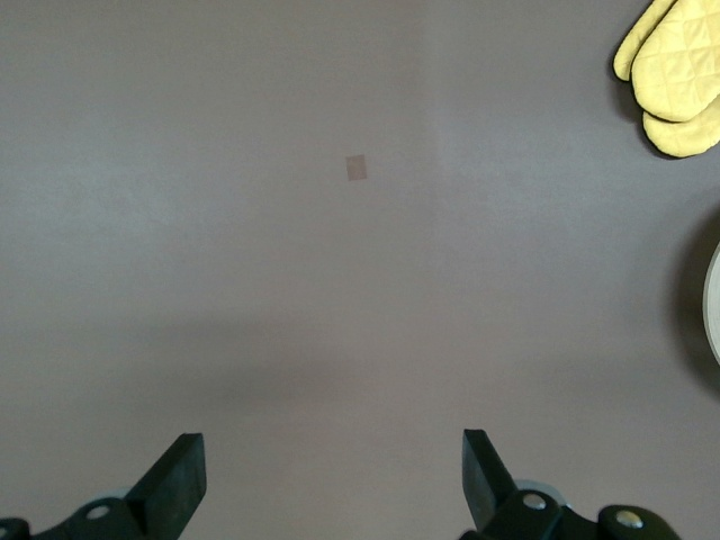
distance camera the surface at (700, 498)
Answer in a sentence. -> The camera sees the surface at (700, 498) at a depth of 55.7 cm.
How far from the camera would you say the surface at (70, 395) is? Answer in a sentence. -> The range from the camera to the surface at (70, 395) is 57.7 cm.
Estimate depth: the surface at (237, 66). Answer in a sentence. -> Looking through the camera, the surface at (237, 66) is about 53.9 cm away.
